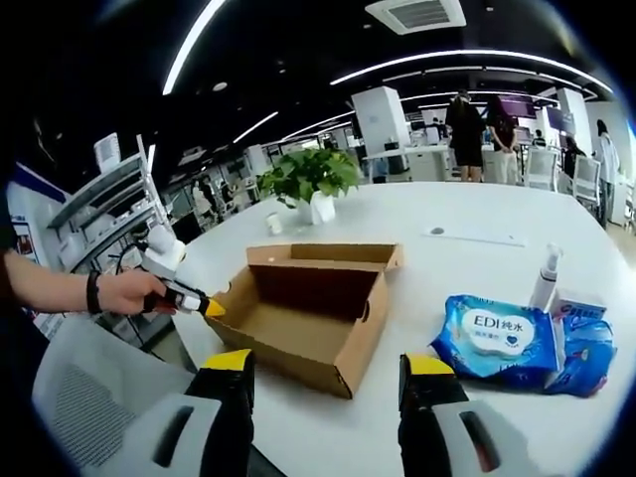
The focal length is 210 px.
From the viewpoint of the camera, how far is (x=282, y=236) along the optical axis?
2.639ft

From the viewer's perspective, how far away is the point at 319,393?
23.5cm

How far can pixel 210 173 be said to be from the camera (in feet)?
16.453

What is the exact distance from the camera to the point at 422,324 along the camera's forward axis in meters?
0.284

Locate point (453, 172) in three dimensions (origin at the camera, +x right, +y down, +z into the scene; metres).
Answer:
(1.802, -1.185, 2.411)

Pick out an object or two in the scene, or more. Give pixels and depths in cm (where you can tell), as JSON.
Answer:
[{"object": "brown cardboard shoe box", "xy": [303, 314], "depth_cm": 38.1}, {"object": "wipes pack", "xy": [500, 339]}, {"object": "white table", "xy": [476, 248], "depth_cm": 39.1}, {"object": "plant", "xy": [310, 180], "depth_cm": 68.8}]

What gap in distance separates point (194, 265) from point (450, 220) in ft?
3.422

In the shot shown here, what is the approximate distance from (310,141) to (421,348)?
628.2 centimetres

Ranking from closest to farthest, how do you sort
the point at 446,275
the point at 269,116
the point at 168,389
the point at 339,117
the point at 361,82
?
the point at 168,389, the point at 446,275, the point at 361,82, the point at 269,116, the point at 339,117

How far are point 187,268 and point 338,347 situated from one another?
0.878 meters

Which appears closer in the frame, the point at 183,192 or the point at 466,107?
the point at 466,107

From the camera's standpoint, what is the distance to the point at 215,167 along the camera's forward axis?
5074 millimetres

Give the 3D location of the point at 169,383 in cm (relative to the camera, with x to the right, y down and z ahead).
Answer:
(-23.7, 19.2, 20.7)

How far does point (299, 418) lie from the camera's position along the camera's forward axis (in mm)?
205

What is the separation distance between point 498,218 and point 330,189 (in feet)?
1.848

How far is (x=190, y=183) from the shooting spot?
466.6cm

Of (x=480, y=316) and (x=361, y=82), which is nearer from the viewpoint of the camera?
(x=480, y=316)

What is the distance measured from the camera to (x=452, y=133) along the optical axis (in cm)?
194.1
